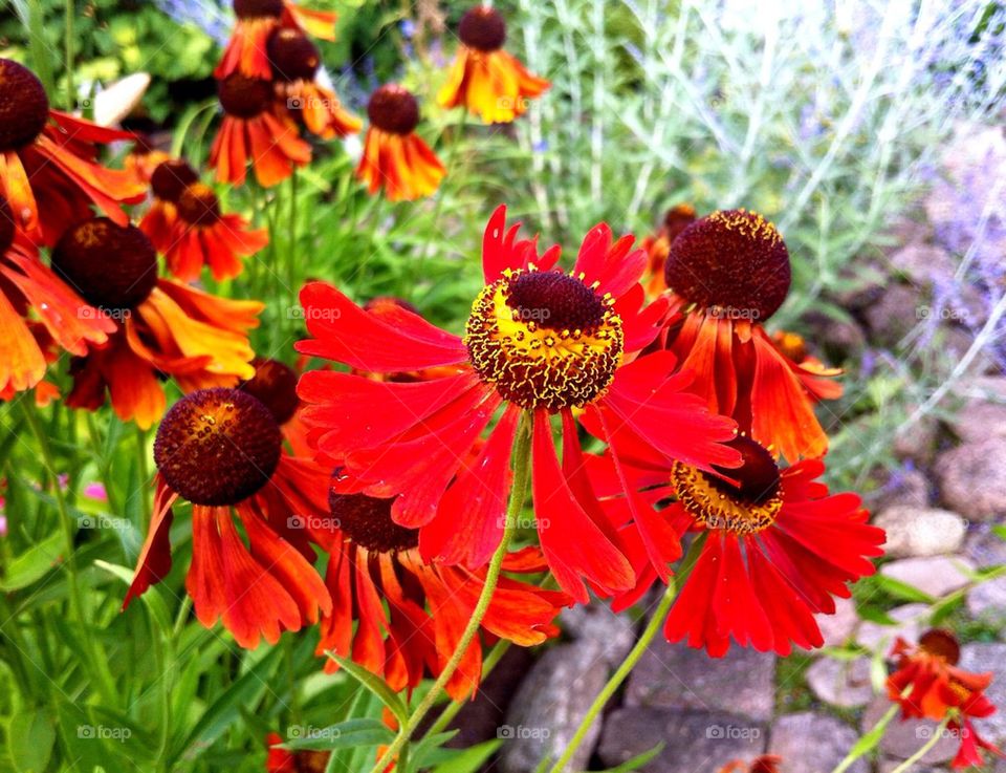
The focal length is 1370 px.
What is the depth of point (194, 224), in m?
0.342
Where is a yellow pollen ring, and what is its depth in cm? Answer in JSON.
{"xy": [721, 505], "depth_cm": 21.9}
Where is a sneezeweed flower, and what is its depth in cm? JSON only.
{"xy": [511, 377], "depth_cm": 18.6}
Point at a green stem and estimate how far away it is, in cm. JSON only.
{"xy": [70, 561], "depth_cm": 22.9}
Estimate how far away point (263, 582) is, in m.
0.209
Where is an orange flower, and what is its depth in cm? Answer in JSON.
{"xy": [263, 501], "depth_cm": 22.1}
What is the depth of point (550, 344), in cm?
18.3
